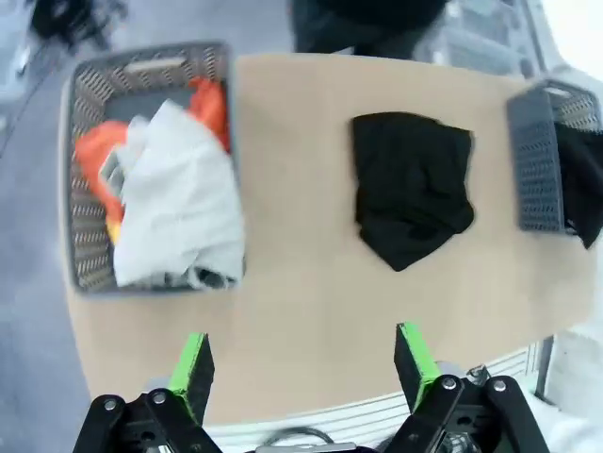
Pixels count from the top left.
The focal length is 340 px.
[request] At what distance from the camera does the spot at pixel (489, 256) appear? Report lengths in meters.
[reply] 0.584
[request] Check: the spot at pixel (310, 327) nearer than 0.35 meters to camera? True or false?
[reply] false
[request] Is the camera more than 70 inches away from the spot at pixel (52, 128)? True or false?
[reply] false
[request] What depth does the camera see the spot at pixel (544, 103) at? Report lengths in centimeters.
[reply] 47.3
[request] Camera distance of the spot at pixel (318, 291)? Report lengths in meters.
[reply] 0.531
